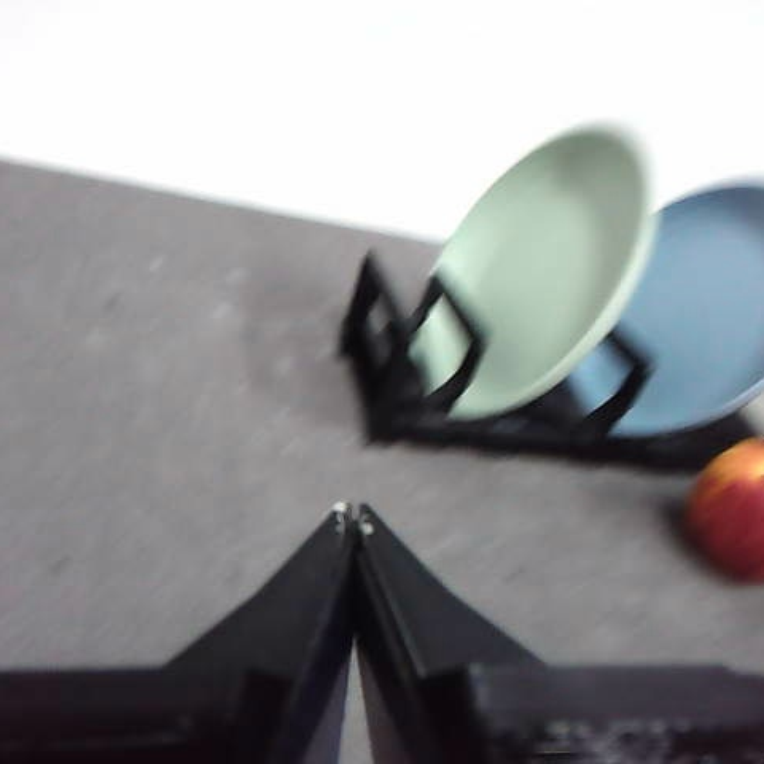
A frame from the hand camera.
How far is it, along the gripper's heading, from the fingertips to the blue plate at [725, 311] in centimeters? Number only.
35.6

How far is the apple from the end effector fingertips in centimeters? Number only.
34.3

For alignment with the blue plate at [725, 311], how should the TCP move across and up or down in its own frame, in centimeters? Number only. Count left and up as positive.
[-24.8, -5.3]

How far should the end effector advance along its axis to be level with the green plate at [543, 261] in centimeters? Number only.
37.6

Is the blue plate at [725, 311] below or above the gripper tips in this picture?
above

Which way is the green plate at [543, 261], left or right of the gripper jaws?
right

